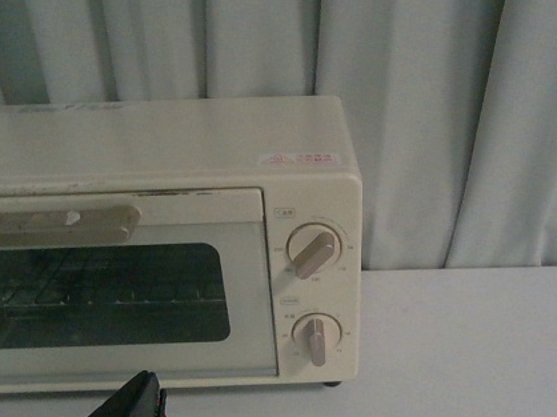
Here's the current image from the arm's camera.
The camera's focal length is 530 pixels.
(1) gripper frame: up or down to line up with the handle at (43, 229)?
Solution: down
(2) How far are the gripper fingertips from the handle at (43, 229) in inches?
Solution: 10.6
